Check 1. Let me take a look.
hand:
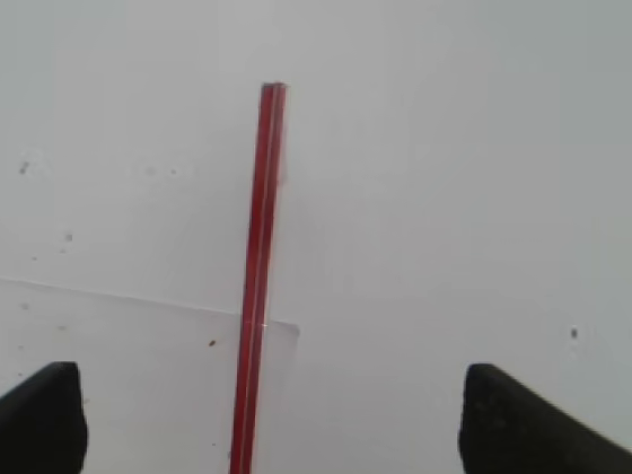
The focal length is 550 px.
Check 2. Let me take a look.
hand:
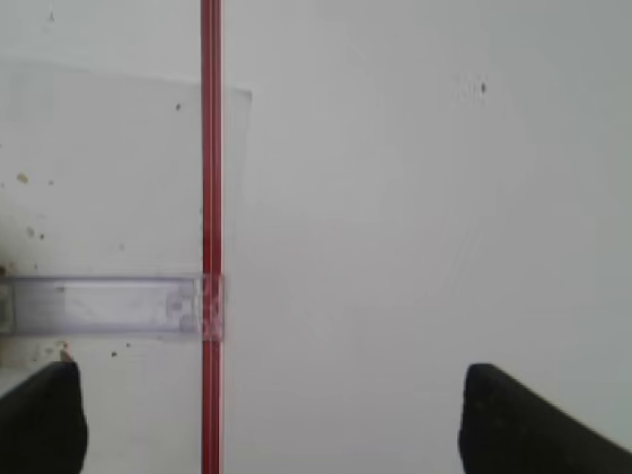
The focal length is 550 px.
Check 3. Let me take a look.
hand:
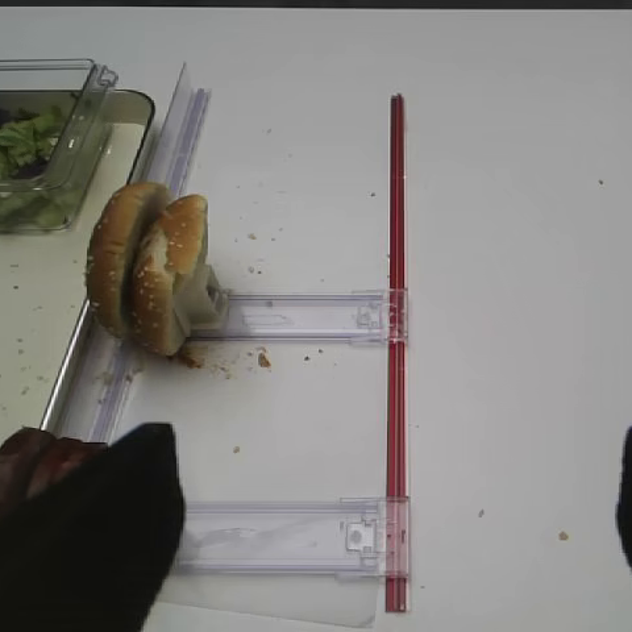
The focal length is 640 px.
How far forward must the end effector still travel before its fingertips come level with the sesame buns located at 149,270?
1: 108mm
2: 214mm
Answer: 2
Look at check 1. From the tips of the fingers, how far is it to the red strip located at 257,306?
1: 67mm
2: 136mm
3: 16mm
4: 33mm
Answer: 2
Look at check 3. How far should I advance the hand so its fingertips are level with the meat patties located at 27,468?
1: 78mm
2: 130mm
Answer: 2
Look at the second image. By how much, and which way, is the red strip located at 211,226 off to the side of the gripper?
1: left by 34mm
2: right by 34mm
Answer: 1
